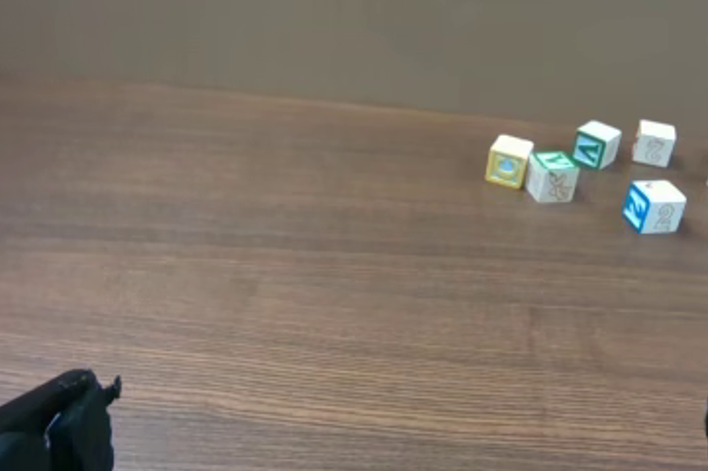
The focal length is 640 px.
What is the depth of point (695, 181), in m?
0.552
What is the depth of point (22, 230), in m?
0.402
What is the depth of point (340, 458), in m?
0.284
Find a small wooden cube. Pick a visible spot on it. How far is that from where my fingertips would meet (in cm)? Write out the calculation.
Where the fingertips would meet: at (412, 405), depth ≈ 9.5 cm
Small wooden cube: at (656, 201), depth ≈ 45.9 cm
Ahead = object depth - fingertip depth = 45.9 - 9.5 = 36.4 cm
Right of the fingertips ≈ 17.2 cm
Down from the fingertips ≈ -1.8 cm
Distance = sqrt(ahead^2 + right^2 + down^2) = sqrt(36.4^2 + 17.2^2 + (-1.8)^2) = 40.3 cm
